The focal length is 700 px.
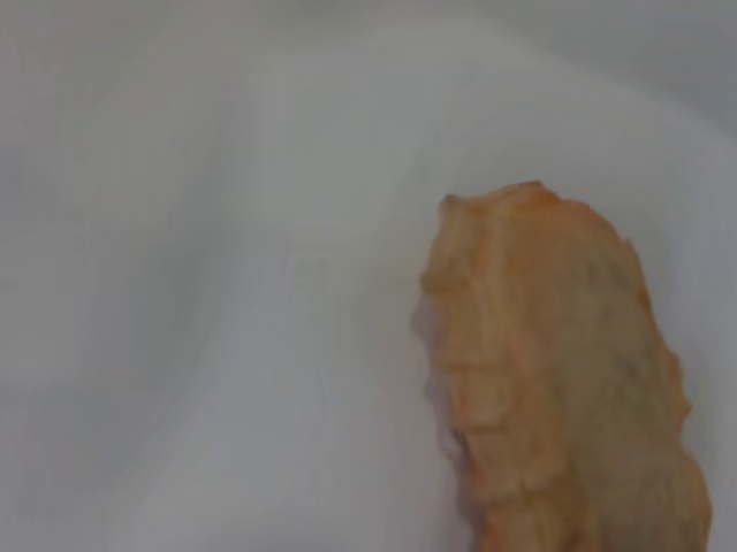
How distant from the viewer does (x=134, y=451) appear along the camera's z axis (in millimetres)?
173

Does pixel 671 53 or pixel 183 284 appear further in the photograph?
pixel 671 53

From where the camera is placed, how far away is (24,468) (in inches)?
6.50

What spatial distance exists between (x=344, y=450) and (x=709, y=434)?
120mm

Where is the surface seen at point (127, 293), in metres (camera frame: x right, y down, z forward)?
(-0.064, 0.004, 0.181)

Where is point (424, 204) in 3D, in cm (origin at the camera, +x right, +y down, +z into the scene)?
(1.5, -2.3, 21.3)

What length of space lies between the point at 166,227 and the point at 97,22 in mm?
62

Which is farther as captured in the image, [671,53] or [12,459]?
[671,53]

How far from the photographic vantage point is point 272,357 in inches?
7.41

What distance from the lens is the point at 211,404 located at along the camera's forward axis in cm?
18.1

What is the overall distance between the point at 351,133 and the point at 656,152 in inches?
4.34

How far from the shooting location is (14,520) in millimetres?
162

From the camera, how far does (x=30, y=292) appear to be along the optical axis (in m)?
0.175

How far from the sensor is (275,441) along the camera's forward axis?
18.3cm

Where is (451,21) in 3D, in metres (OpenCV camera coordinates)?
(0.025, -0.085, 0.233)

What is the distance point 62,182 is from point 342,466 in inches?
4.12

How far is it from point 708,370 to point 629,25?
0.412 feet

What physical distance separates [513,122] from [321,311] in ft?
0.303

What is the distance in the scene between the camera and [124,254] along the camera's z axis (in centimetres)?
18.3

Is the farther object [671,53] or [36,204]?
[671,53]

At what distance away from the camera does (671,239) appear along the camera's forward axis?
23.7cm
